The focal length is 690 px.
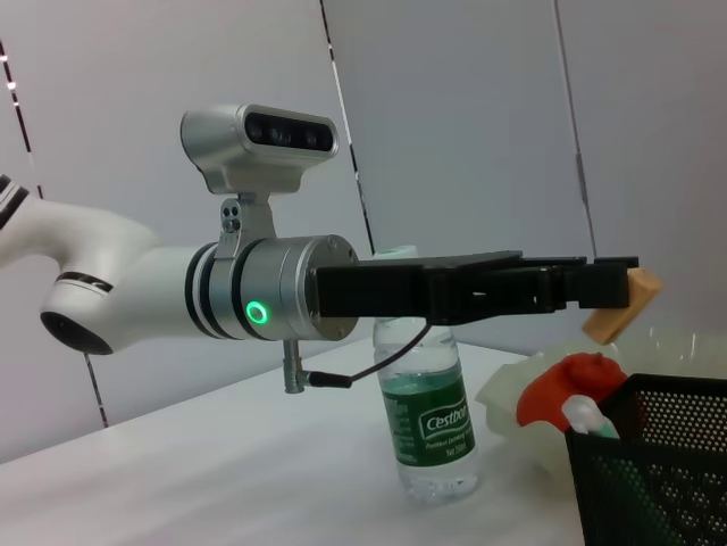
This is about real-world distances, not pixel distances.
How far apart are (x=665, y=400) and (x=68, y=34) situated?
2.527 feet

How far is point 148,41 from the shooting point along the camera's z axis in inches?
33.63

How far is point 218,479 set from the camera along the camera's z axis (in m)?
0.613

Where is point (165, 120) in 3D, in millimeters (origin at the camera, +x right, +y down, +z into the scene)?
(-258, -193, 868)

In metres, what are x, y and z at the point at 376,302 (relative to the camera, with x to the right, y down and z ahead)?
(0.003, 0.014, 0.353)

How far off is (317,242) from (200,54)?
23.46 inches

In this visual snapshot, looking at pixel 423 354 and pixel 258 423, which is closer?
pixel 423 354

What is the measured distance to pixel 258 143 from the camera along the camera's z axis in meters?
0.378

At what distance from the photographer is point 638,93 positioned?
572 mm

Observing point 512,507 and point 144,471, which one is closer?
point 512,507

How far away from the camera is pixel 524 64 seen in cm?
67.0

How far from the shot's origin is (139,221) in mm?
863

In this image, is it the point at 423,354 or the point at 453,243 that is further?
the point at 453,243

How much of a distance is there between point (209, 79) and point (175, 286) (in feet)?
1.787

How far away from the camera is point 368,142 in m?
0.943

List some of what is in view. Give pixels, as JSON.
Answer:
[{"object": "eraser", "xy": [610, 324]}]

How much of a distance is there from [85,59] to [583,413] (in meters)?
0.755

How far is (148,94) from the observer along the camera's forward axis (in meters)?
0.858
